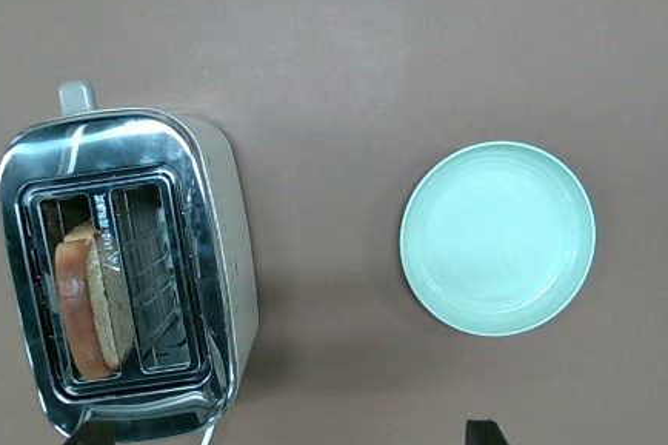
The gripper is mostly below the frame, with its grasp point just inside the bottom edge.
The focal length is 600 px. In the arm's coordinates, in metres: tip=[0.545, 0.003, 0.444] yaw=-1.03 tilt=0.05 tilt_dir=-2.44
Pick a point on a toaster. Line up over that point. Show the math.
Toaster: pixel (148, 174)
Spot straight below the gripper: (316, 210)
Gap right in the picture ≈ -0.116 m
Gap up in the picture ≈ 0.053 m
Picture right, in the arm's axes = (cos(yaw), sin(yaw)) = (cos(-1.03), sin(-1.03)) = (0.515, -0.857)
Picture up, in the arm's axes = (-sin(yaw), cos(yaw)) = (0.857, 0.515)
Move = gap right × picture right + gap up × picture up = -0.116 × (0.515, -0.857) + 0.053 × (0.857, 0.515) = (-0.014, 0.127) m
Goal = tip + move = (0.545, 0.003) + (-0.014, 0.127) = (0.531, 0.130) m
Distance to move = √((-0.014)² + 0.127²) = 0.128 m
Lined up before the move (within 0.02 m)? 0.128 ≥ 0.02, so no
